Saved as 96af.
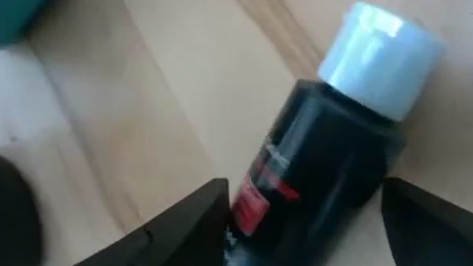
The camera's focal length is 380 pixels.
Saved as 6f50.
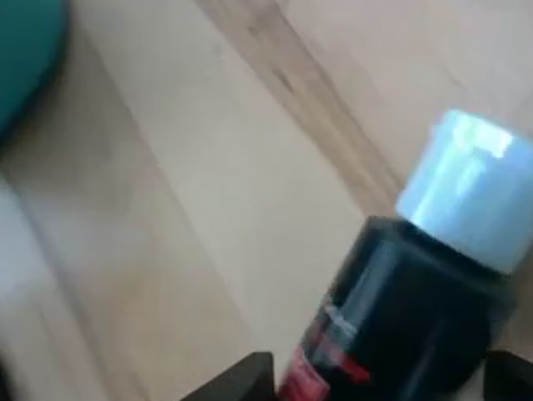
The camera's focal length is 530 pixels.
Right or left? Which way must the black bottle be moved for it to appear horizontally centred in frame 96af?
left

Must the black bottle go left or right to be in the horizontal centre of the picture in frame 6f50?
left

